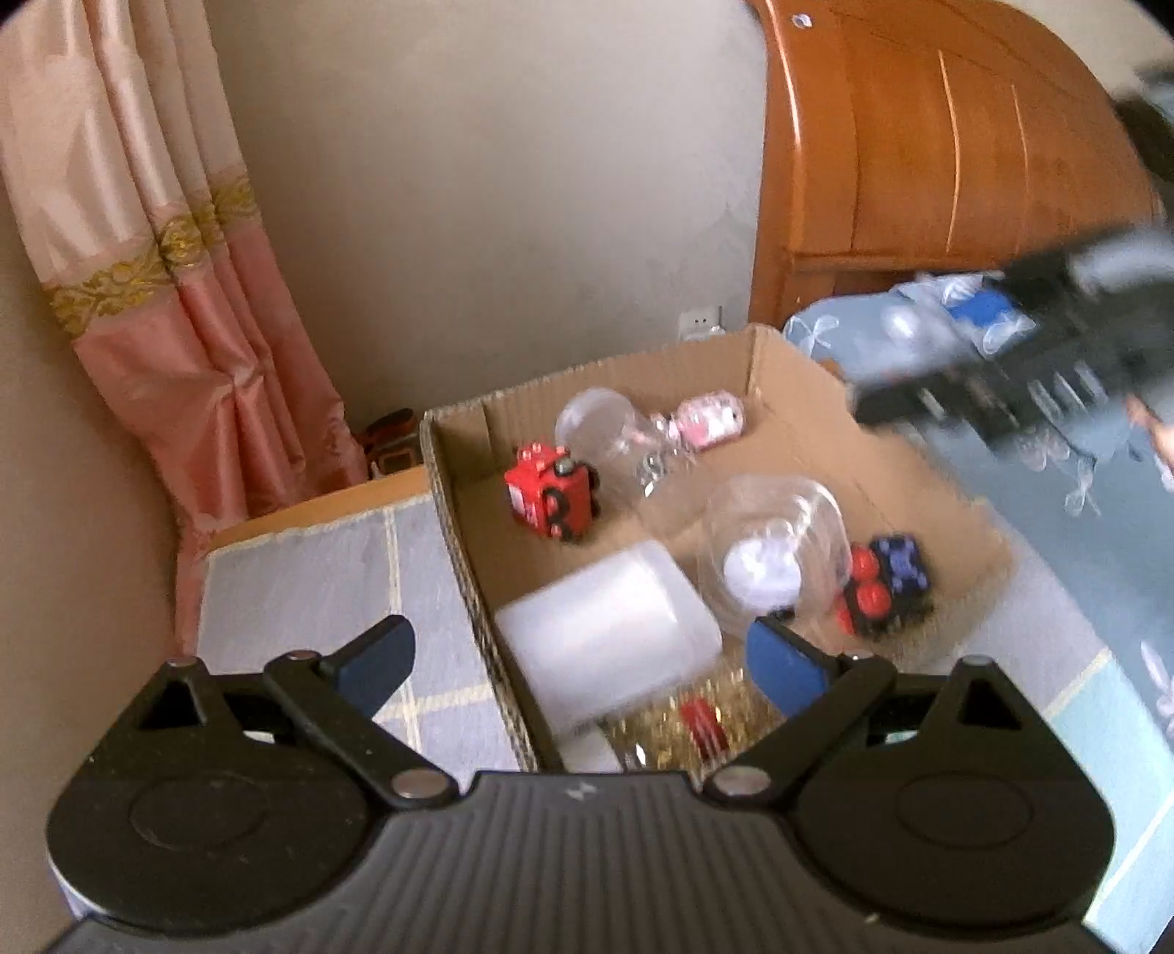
1. Find the true width of the white container at (621, 630).
(A) 8.2 centimetres (B) 5.8 centimetres
A
2. Jaw opening for the red toy train at (552, 488)?
(A) 5.3 centimetres (B) 10.4 centimetres
A
3. How far do you reckon the red toy train at (552, 488) is from the cardboard box at (800, 428)?
(A) 19.7 centimetres (B) 9.6 centimetres
A
